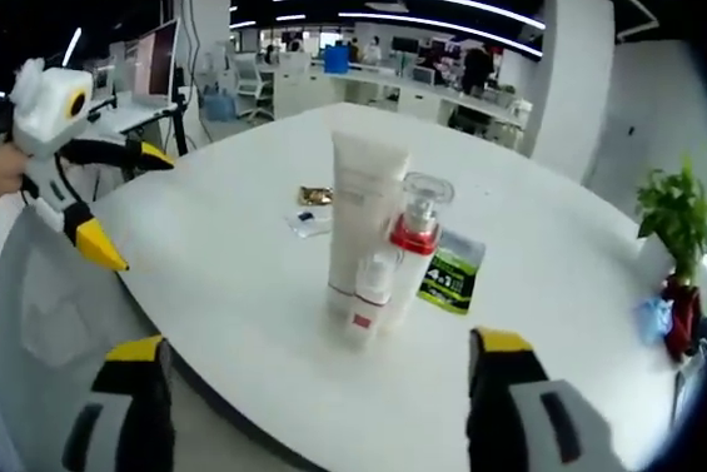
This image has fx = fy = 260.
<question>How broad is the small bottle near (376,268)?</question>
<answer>A gripper closing on the small bottle near (376,268) needs an opening of about 0.027 metres.</answer>
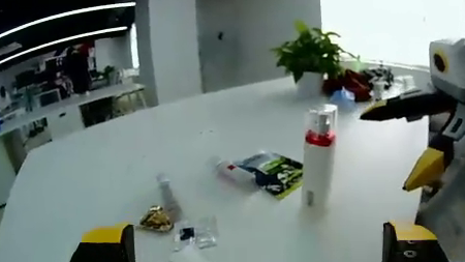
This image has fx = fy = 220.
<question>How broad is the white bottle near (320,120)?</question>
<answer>A gripper closing on the white bottle near (320,120) needs an opening of about 0.042 metres.</answer>
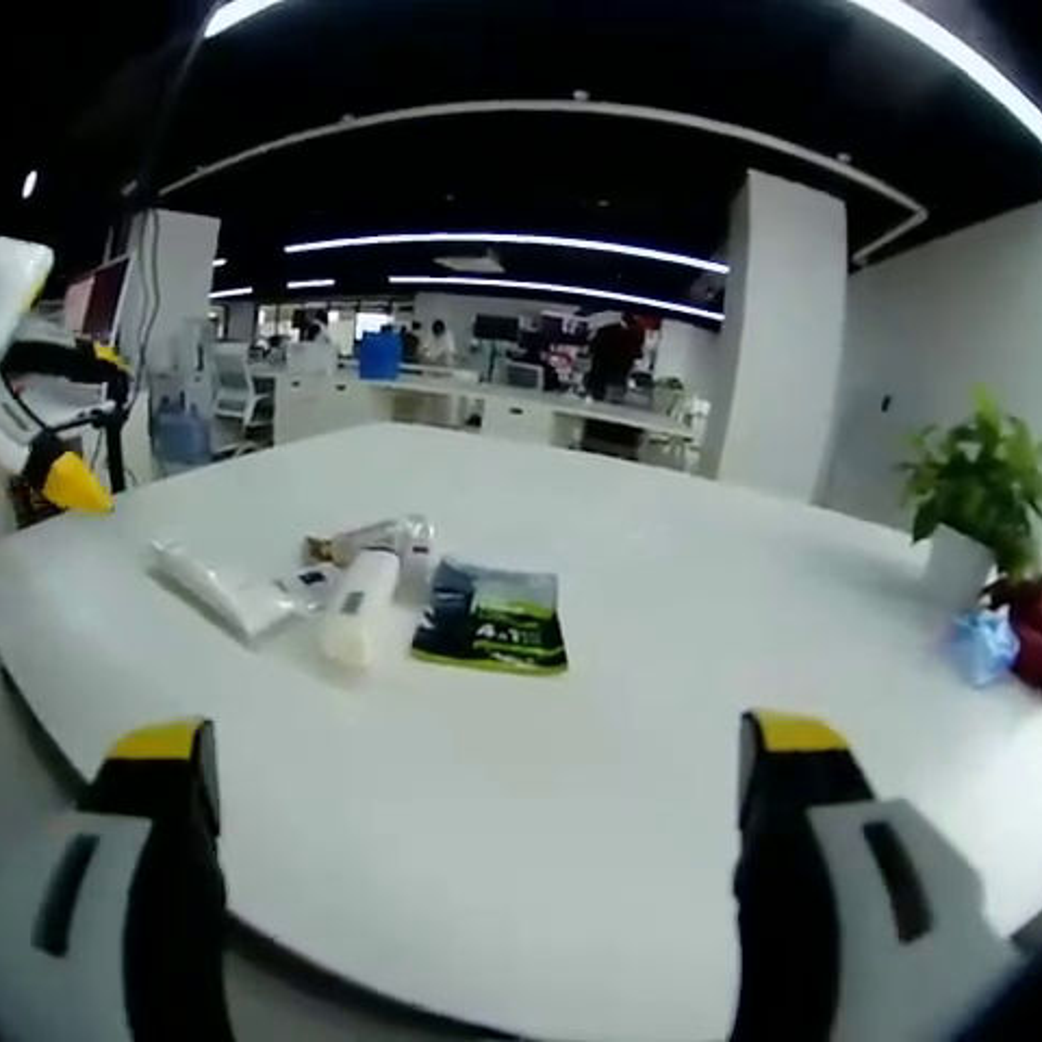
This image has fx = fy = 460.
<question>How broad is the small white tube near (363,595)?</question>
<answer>A gripper closing on the small white tube near (363,595) needs an opening of about 0.038 metres.</answer>
